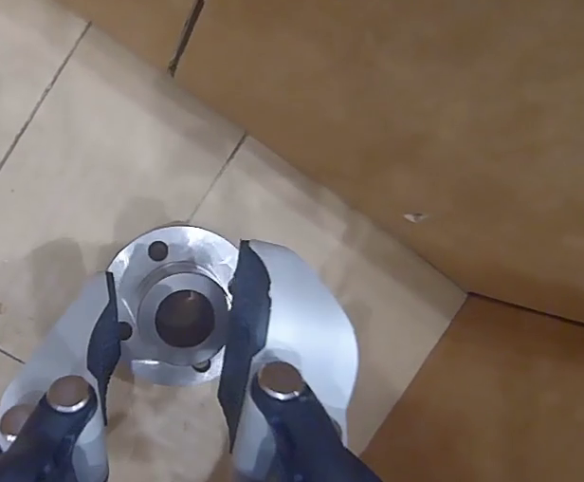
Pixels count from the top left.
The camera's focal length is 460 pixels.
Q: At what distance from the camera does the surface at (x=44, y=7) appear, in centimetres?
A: approximately 13.4 cm
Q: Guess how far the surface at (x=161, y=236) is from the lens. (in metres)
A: approximately 0.139 m
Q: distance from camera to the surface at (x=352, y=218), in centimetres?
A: approximately 17.7 cm
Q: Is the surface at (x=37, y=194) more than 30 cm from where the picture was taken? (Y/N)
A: N
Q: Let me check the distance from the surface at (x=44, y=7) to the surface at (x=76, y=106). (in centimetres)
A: approximately 3.2 cm
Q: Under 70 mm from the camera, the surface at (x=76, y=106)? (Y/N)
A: N
